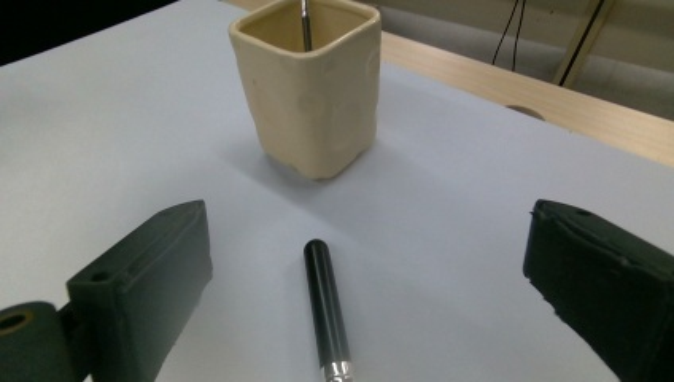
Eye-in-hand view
Q: how much further is pixel (193, 38) than pixel (496, 161) from the cam
Tell me briefly.
A: Roughly 18.3 centimeters.
Q: depth from camera for pixel (410, 42)
Tell me briefly.
A: 46.5 centimeters or so.
Q: I want to know how far pixel (367, 93) is from the camera. Tell me briefly.
A: Approximately 24.6 centimeters.
Q: By what amount is the handle near (323, 303) deeper than pixel (174, 269)? Tell me briefly.
A: Around 12.1 centimeters deeper.
Q: How far away from the viewer does pixel (608, 183) sit? Tell me briefly.
A: 25.8 centimeters from the camera.
Q: Where along the depth axis is pixel (296, 118), counting from the camera? Tell me briefly.
A: Estimated at 22.5 centimeters.
